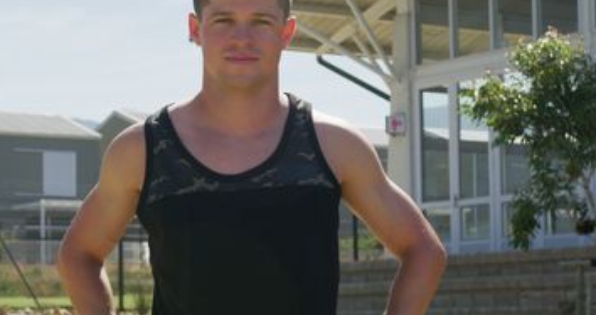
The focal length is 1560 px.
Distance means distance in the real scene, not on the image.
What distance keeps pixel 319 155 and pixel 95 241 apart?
1.64 feet

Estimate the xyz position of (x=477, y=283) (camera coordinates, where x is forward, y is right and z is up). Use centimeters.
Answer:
(1749, 201, -142)

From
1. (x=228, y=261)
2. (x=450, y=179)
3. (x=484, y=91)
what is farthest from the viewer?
(x=450, y=179)

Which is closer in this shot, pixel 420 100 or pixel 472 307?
pixel 472 307

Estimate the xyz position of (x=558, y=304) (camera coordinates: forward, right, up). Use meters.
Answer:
(16.06, 2.67, -1.51)

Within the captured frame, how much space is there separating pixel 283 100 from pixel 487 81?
1130cm

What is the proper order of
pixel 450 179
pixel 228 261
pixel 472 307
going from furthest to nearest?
pixel 450 179, pixel 472 307, pixel 228 261

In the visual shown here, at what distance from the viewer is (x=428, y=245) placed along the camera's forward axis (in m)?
3.11

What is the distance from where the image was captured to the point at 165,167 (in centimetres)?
297

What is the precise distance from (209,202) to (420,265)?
1.54ft

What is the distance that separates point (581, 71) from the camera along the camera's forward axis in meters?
14.3

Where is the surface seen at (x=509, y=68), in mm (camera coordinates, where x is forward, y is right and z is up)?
(19991, 2691, 1136)

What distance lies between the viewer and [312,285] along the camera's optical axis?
114 inches

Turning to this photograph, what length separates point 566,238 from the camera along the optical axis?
19.7 meters

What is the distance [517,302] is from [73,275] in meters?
14.1

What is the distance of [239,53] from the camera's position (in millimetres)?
2979

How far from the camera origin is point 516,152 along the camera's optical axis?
20597 millimetres

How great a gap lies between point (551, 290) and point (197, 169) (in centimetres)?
1401

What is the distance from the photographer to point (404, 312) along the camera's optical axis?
306cm

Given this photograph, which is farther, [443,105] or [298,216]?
[443,105]

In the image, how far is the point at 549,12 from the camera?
66.4 ft

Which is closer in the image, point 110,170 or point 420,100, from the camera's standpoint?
point 110,170

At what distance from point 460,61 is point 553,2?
1706mm
